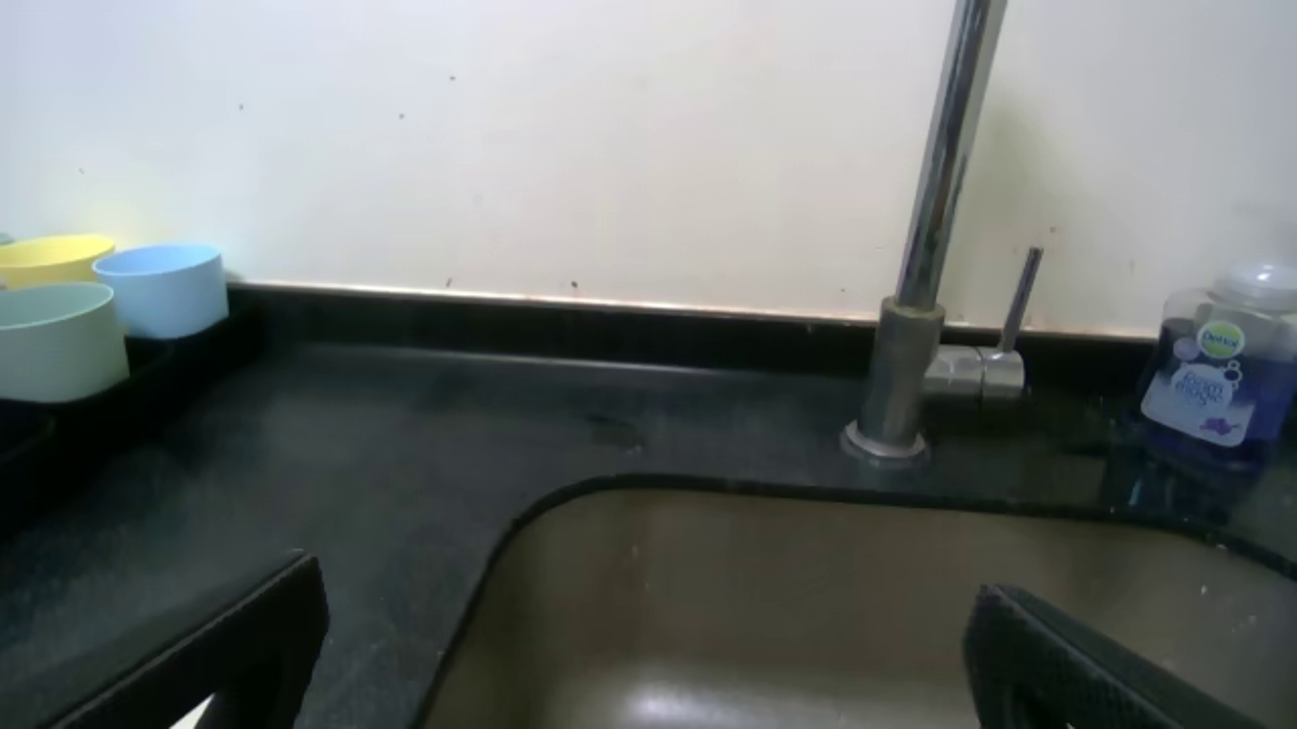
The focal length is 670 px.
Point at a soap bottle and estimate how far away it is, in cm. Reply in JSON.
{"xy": [1218, 385], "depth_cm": 43.0}
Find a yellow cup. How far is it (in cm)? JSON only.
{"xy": [51, 260], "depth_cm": 49.8}
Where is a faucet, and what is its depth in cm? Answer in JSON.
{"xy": [921, 367], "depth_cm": 40.6}
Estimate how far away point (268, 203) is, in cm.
51.4
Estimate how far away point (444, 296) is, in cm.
52.9
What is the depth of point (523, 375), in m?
0.524
